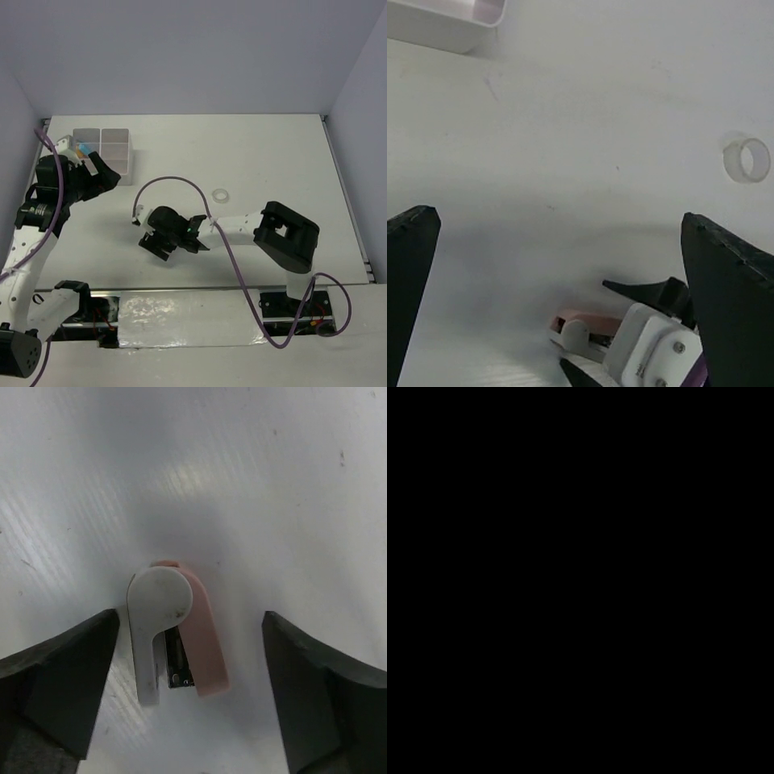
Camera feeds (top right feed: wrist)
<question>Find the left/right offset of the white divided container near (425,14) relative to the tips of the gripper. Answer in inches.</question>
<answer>Around 3.5in to the left.</answer>
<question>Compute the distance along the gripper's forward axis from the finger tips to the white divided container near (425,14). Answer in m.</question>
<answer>0.173m in the pointing direction.</answer>
